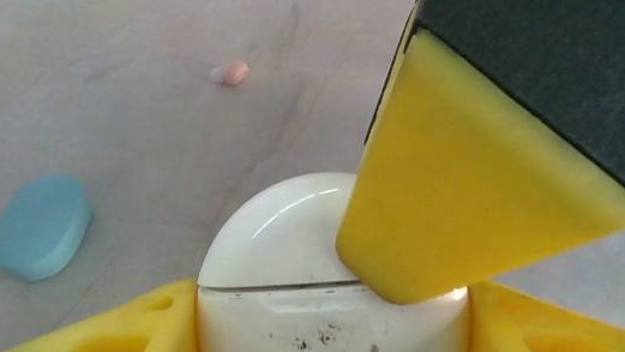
Determine the physical width of the light blue charging case at pixel (38,233). Answer in a sentence.
Answer:
To fit around the light blue charging case at pixel (38,233), the fingers should spread 4.7 cm.
Range to the light blue charging case at pixel (38,233)? Answer in a sentence.
Answer:
The light blue charging case at pixel (38,233) appears at a camera distance of 25.3 cm.
